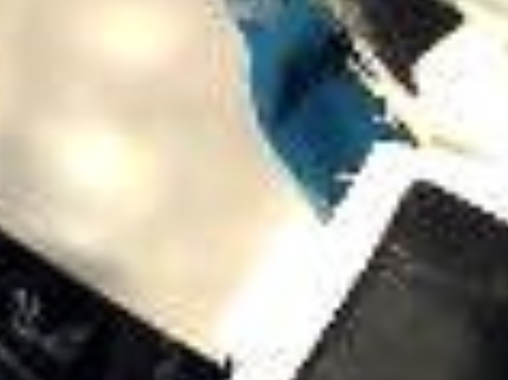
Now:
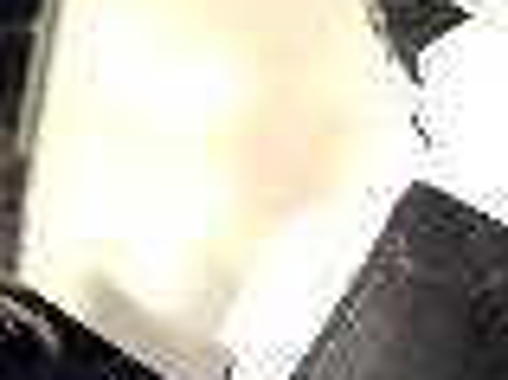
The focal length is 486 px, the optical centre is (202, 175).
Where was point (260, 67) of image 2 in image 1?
[125, 16]
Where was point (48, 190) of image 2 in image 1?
out of view
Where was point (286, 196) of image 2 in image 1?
[134, 113]
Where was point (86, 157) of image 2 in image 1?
[0, 86]
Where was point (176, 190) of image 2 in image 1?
[62, 110]
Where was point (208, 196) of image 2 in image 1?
[83, 114]
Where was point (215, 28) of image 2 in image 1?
out of view
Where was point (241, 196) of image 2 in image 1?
[105, 114]
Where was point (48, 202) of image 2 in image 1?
out of view
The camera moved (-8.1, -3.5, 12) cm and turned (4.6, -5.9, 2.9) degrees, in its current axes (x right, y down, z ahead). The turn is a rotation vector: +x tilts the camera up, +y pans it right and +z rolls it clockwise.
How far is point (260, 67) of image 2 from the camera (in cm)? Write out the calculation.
In image 1: (125, 16)
Lens distortion: too large to triangulate
Estimated depth ≈ 37.6 cm
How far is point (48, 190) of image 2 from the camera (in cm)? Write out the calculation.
In image 1: out of view, so can't triangulate
Estimated depth ≈ 55.2 cm
